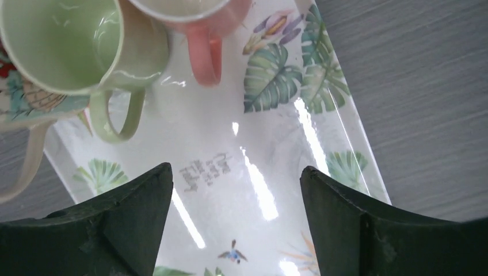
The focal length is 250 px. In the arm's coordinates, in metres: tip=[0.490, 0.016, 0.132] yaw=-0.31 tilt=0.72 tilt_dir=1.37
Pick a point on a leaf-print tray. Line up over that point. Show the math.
Leaf-print tray: pixel (239, 133)
Where the gripper would land: (247, 142)
Offset right in the picture ≈ -0.008 m
Offset up in the picture ≈ 0.009 m
Picture right, in the arm's axes = (cos(yaw), sin(yaw)) = (cos(-0.31), sin(-0.31)) = (0.952, -0.305)
Picture up, in the arm's axes = (-sin(yaw), cos(yaw)) = (0.305, 0.952)
Move = offset right · picture right + offset up · picture up = -0.008 · (0.952, -0.305) + 0.009 · (0.305, 0.952) = (-0.005, 0.011) m
New position = tip + move = (0.490, 0.016) + (-0.005, 0.011) = (0.485, 0.027) m
Length of the move = √((-0.005)² + 0.011²) = 0.012 m
Lined up already (within 0.02 m)? 0.012 < 0.02, so yes
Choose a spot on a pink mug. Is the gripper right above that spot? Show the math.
Pink mug: pixel (205, 19)
Where the gripper would land: (247, 142)
Offset right in the picture ≈ -0.018 m
Offset up in the picture ≈ 0.088 m
Picture right, in the arm's axes = (cos(yaw), sin(yaw)) = (cos(-0.31), sin(-0.31)) = (0.952, -0.305)
Picture up, in the arm's axes = (-sin(yaw), cos(yaw)) = (0.305, 0.952)
Move = offset right · picture right + offset up · picture up = -0.018 · (0.952, -0.305) + 0.088 · (0.305, 0.952) = (0.010, 0.089) m
New position = tip + move = (0.490, 0.016) + (0.010, 0.089) = (0.500, 0.105) m
Length of the move = √(0.010² + 0.089²) = 0.090 m
Lined up (within 0.02 m)? 0.090 ≥ 0.02, so no
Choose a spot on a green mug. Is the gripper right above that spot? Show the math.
Green mug: pixel (85, 45)
Where the gripper would land: (247, 142)
Offset right in the picture ≈ -0.147 m
Offset up in the picture ≈ 0.092 m
Picture right, in the arm's axes = (cos(yaw), sin(yaw)) = (cos(-0.31), sin(-0.31)) = (0.952, -0.305)
Picture up, in the arm's axes = (-sin(yaw), cos(yaw)) = (0.305, 0.952)
Move = offset right · picture right + offset up · picture up = -0.147 · (0.952, -0.305) + 0.092 · (0.305, 0.952) = (-0.112, 0.132) m
New position = tip + move = (0.490, 0.016) + (-0.112, 0.132) = (0.378, 0.148) m
Length of the move = √((-0.112)² + 0.132²) = 0.173 m
Lined up (within 0.02 m)? 0.173 ≥ 0.02, so no
